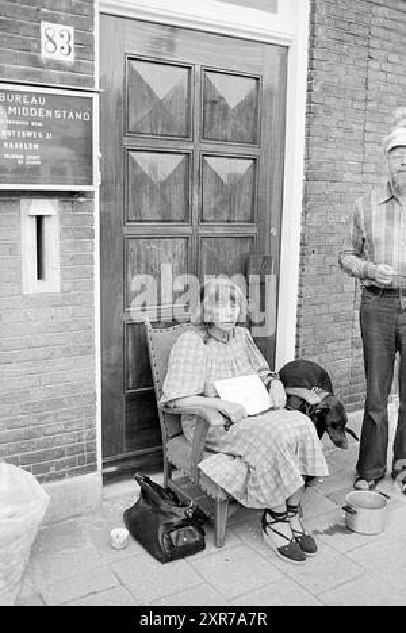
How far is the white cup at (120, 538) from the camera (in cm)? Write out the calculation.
Edge pixels: (119, 527), (119, 550)
Physical span: about 11.4 cm
Span in the image = 550 - 527 = 23 px
Focal length: about 660 px
Distance from the camera = focal length * physical span / span in the image = 660 * 11.4 / 23 = 327.1 cm
